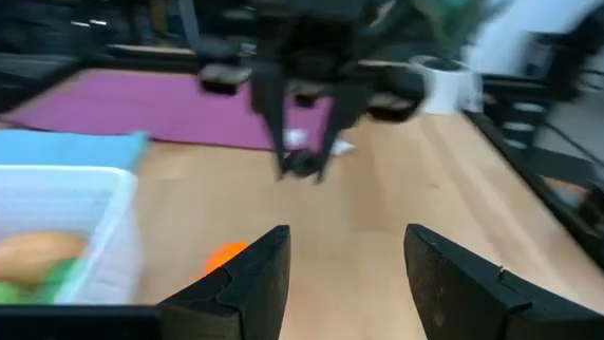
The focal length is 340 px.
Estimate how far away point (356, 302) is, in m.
0.27
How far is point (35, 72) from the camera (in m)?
0.57
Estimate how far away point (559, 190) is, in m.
0.41
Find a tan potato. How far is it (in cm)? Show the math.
Location: (29, 252)
Edge pixels: (37, 231), (37, 285)
Size in pixels = 285 − 231 = 54 px
True size ≈ 4.0 cm
Depth = focal length × true size / size in pixels = 340 × 4.0 / 54 = 25.2 cm
